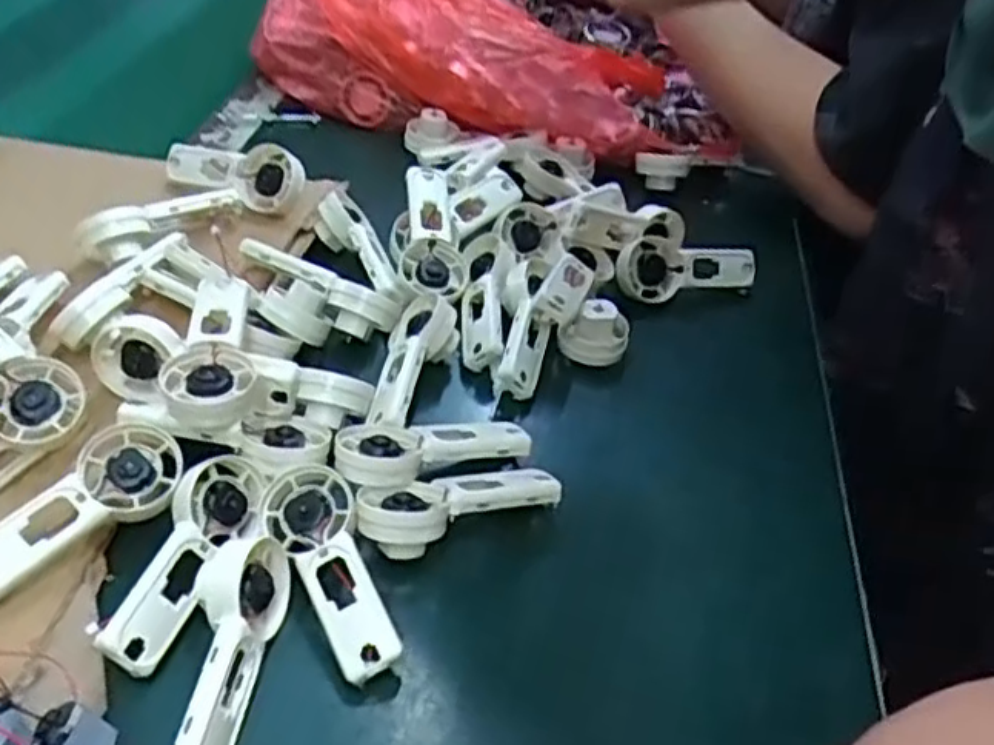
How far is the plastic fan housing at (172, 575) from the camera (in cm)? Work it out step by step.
Opposite edges: (242, 456), (122, 669)
Physical size ≈ 9.7 cm
Size in the image = √((242 − 122)² + (669 − 456)²) = 244 px
Focal length ≈ 900 px
Depth = focal length × physical size / size in the image = 900 × 9.7 / 244 = 35.8 cm
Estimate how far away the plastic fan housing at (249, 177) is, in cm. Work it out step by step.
Opposite edges: (167, 178), (306, 178)
Physical size ≈ 8.4 cm
Size in the image = 306 − 167 = 139 px
Depth = focal length × physical size / size in the image = 900 × 8.4 / 139 = 54.4 cm
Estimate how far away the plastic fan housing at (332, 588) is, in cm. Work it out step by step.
Opposite edges: (286, 470), (390, 666)
Physical size ≈ 9.0 cm
Size in the image = √((390 − 286)² + (666 − 470)²) = 222 px
Depth = focal length × physical size / size in the image = 900 × 9.0 / 222 = 36.5 cm
